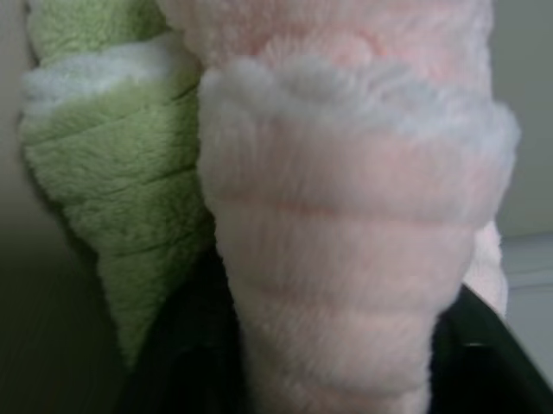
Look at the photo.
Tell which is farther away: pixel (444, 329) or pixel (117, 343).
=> pixel (117, 343)
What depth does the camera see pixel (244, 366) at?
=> about 6.3cm
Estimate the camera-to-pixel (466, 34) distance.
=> about 6.0cm
